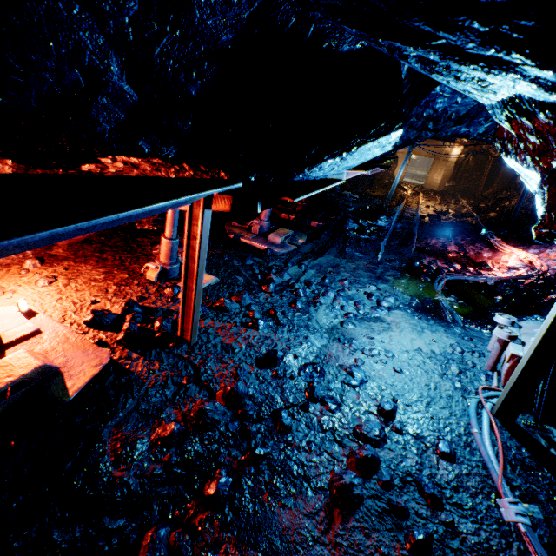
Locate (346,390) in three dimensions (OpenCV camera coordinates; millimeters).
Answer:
(839, 1384, 3420)

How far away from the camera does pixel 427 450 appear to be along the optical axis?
2900mm

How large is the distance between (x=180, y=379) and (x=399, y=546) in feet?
7.97

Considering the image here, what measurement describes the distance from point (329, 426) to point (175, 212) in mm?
3496

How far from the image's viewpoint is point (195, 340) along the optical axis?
11.6 ft

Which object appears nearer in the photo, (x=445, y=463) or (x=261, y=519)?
(x=261, y=519)

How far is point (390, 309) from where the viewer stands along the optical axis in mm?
5406

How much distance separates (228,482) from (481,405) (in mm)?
3203

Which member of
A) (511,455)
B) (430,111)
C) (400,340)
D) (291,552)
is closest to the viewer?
(291,552)

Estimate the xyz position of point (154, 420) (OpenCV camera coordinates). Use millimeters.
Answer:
(-1175, 1356, 2639)

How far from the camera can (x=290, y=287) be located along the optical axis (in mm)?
5453

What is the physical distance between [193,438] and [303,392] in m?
1.30

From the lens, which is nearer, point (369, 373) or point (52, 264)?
point (369, 373)

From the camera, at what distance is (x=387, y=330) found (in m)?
4.71

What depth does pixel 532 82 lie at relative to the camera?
2.58 feet

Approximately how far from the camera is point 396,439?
296 centimetres

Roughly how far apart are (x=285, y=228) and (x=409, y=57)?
657cm

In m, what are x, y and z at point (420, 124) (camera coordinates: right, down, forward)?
(3.11, -3.35, 6.08)

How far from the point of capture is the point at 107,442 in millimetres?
2354

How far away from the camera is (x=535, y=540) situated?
2.32m

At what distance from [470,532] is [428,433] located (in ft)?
2.77

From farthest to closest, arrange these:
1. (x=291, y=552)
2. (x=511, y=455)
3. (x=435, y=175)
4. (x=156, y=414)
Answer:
(x=435, y=175), (x=511, y=455), (x=156, y=414), (x=291, y=552)

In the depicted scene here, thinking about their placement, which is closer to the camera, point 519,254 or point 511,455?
point 511,455
